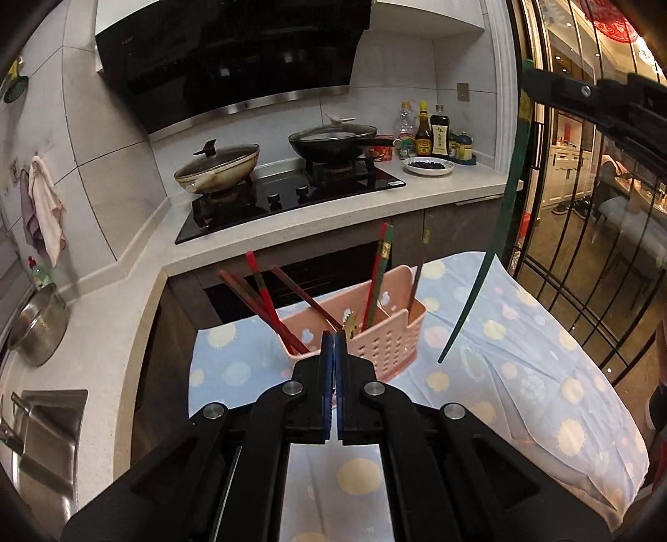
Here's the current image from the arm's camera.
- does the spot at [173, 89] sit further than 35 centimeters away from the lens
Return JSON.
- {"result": true}
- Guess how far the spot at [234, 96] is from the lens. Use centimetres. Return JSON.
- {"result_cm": 78.5}
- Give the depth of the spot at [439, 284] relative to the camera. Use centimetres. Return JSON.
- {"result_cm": 49.6}
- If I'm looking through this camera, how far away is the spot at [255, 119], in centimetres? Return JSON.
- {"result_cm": 93.4}
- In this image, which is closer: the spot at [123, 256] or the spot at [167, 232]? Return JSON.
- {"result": "spot at [123, 256]"}
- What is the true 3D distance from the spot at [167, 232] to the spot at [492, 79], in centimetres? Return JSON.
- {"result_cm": 140.9}
